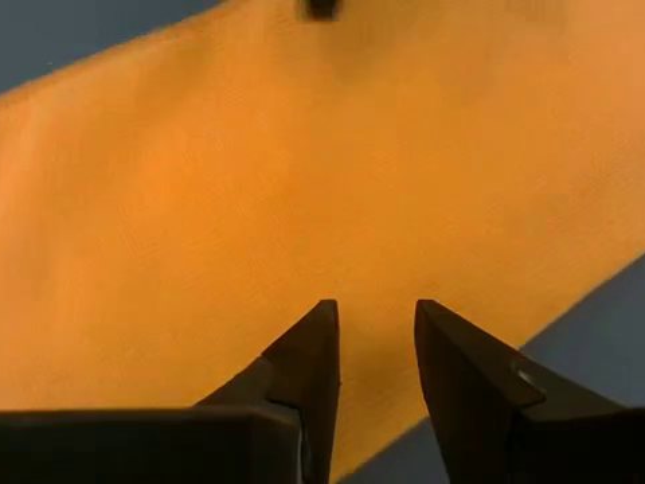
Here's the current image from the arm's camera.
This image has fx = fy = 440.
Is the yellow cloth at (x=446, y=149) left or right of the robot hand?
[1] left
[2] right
2
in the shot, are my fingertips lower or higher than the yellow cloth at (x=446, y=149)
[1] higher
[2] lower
2
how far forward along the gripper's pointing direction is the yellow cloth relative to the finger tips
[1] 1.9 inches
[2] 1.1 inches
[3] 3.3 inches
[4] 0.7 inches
1
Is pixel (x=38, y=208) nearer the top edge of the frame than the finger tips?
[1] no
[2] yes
2
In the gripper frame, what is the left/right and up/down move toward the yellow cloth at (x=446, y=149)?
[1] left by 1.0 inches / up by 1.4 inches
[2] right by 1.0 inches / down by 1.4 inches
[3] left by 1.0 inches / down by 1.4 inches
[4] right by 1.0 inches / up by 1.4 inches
4
